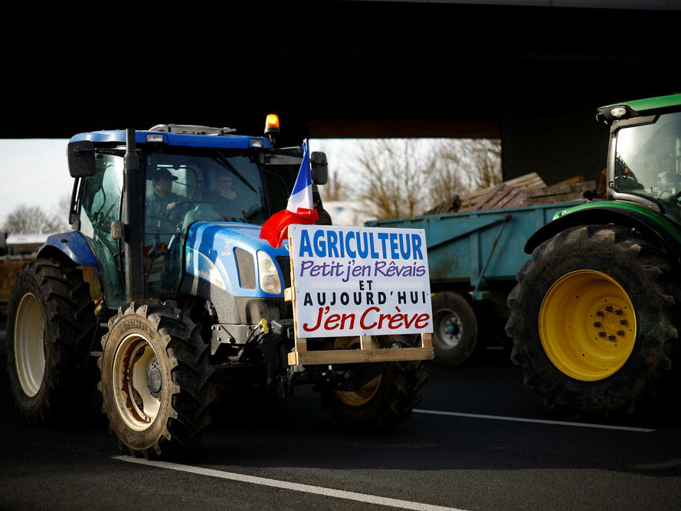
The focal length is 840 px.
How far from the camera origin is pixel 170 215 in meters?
7.17

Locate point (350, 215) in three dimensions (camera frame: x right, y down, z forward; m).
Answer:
(0.62, -2.48, 52.53)

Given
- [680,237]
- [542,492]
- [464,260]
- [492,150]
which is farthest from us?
[492,150]

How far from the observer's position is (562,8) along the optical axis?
16.8 meters

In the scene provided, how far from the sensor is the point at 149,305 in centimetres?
610

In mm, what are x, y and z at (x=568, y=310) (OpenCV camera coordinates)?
(2101, 509, 7784)

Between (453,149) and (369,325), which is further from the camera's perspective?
(453,149)

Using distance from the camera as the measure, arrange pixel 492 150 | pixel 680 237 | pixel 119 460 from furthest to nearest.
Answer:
pixel 492 150, pixel 680 237, pixel 119 460

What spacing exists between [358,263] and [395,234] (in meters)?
0.43

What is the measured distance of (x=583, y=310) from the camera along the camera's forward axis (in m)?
7.72

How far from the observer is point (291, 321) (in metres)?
6.19

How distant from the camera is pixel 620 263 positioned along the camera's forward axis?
7.17 metres

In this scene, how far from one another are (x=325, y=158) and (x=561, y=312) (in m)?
2.61

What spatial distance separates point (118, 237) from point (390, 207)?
33.2 metres

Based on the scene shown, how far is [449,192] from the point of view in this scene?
39.7 meters

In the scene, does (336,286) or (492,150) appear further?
(492,150)

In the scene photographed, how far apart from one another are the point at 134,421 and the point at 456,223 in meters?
7.34

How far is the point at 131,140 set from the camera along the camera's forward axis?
22.1 feet

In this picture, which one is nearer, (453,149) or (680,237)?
(680,237)

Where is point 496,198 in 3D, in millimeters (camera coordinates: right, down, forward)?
(2423, -879, 13073)

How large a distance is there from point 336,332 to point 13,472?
2392mm

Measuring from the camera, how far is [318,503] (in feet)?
16.0

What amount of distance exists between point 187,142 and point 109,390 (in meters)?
2.19
